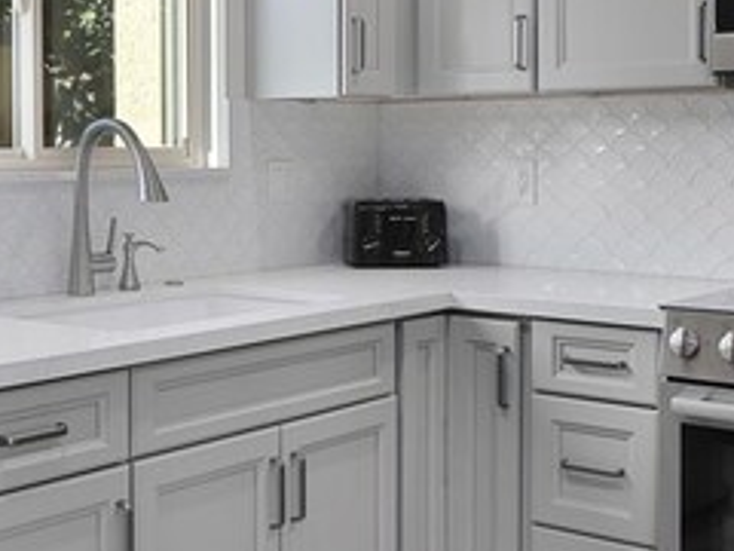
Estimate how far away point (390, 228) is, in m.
3.807
